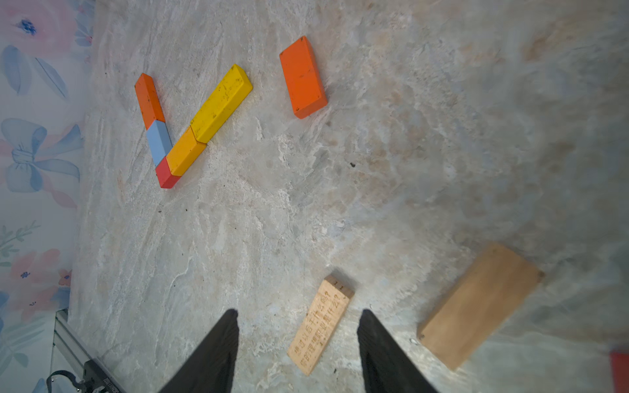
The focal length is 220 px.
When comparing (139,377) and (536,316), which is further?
(139,377)

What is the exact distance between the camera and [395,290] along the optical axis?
167mm

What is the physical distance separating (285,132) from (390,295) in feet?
0.539

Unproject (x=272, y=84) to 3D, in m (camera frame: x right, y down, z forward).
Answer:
(-0.029, -0.110, 0.233)

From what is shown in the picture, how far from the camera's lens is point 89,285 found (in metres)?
0.441

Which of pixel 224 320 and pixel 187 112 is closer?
pixel 224 320

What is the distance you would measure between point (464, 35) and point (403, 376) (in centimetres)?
19.5

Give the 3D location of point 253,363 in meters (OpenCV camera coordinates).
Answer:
(-0.049, 0.162, 0.228)

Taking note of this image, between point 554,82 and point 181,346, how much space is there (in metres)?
0.420

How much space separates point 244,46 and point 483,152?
255mm

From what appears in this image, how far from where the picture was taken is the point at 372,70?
18.1 centimetres

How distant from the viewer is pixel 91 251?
1.451 feet

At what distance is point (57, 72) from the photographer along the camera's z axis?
497 mm

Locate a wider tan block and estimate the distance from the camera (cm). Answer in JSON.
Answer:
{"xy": [480, 303], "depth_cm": 13.2}

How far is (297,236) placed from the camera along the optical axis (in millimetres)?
210

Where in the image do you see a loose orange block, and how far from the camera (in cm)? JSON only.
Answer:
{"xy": [303, 77], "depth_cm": 19.6}

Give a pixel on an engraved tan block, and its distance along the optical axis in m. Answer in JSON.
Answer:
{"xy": [320, 326], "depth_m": 0.180}

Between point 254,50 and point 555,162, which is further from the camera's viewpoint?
point 254,50

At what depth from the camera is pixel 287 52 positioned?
0.677 ft

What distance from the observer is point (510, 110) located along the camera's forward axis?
0.455ft
